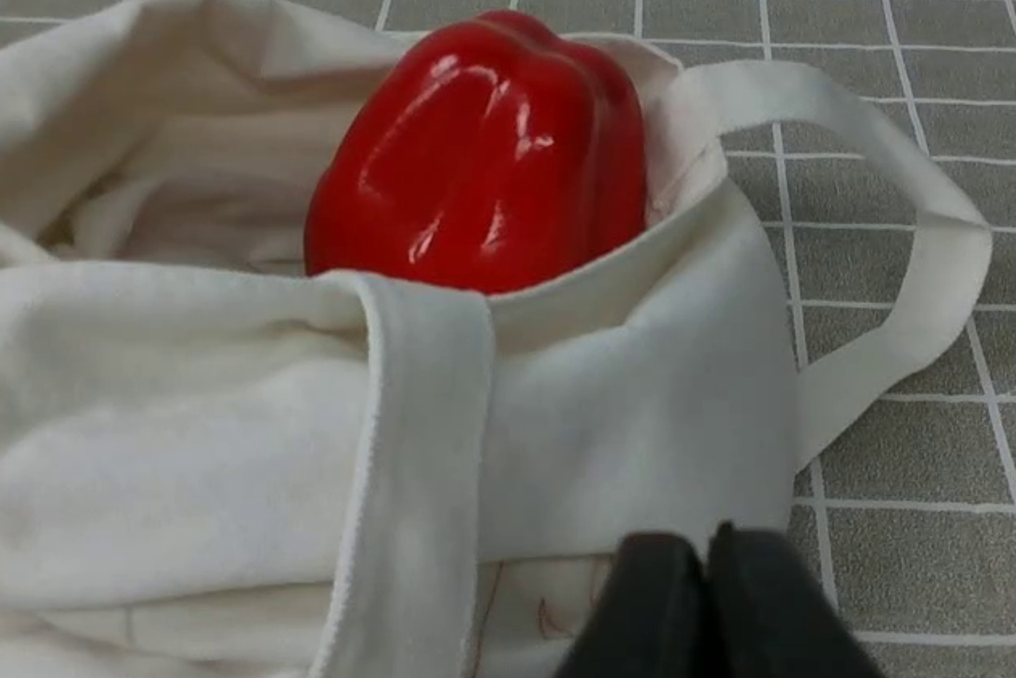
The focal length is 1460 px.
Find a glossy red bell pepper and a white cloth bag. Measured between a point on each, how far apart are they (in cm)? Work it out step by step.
Glossy red bell pepper: pixel (482, 158), depth: about 32.5 cm
White cloth bag: pixel (160, 413), depth: about 24.7 cm
Difference in the image plane: about 6.7 cm
Depth difference = 32.5 - 24.7 = 7.8 cm
Total distance = sqrt(difference in the image plane^2 + depth difference^2) = sqrt(6.7^2 + 7.8^2) = 10.3 cm
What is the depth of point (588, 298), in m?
0.286
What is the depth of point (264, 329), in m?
0.259
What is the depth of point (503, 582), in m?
0.283
